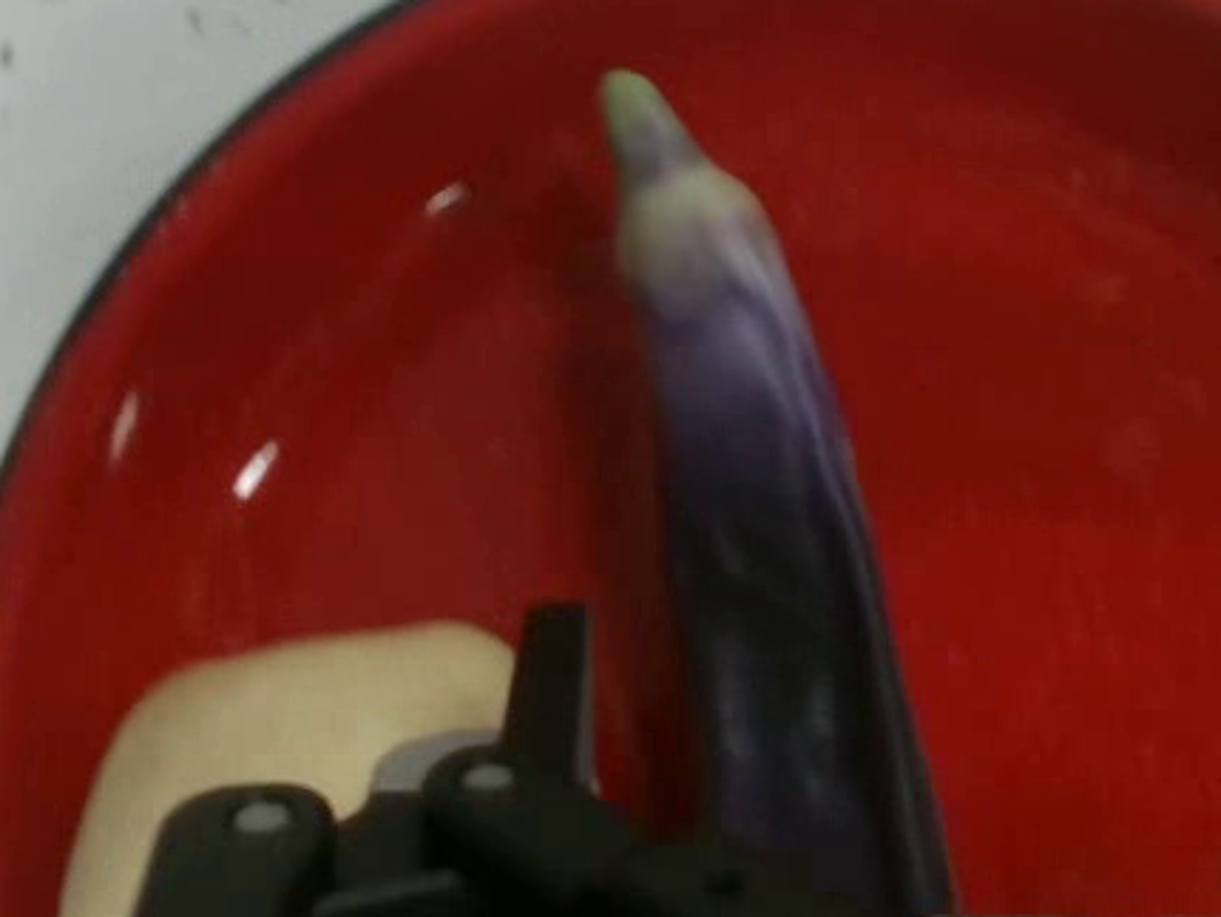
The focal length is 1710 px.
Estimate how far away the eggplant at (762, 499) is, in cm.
24.9
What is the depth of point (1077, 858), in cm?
25.4
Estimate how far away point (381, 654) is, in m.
0.234
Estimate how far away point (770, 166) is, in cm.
27.5
